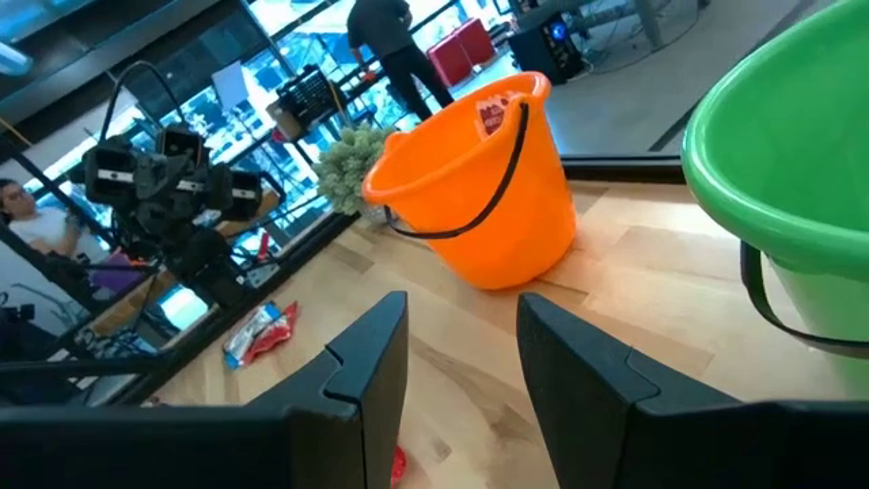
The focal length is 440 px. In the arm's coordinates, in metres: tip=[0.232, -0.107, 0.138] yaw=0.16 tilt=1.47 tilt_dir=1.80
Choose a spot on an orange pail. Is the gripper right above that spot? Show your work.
Orange pail: at (478, 182)
Where the gripper would land: below the picture
Offset right in the picture ≈ -0.002 m
Offset up in the picture ≈ 0.193 m
Picture right, in the arm's axes = (cos(yaw), sin(yaw)) = (cos(0.16), sin(0.16)) = (0.987, 0.159)
Picture up, in the arm's axes = (-sin(yaw), cos(yaw)) = (-0.159, 0.987)
Move = offset right · picture right + offset up · picture up = -0.002 · (0.987, 0.159) + 0.193 · (-0.159, 0.987) = (-0.033, 0.190) m
New position = tip + move = (0.232, -0.107) + (-0.033, 0.190) = (0.199, 0.083) m
Length of the move = √((-0.033)² + 0.190²) = 0.193 m
Lined up (within 0.02 m)? 0.193 ≥ 0.02, so no
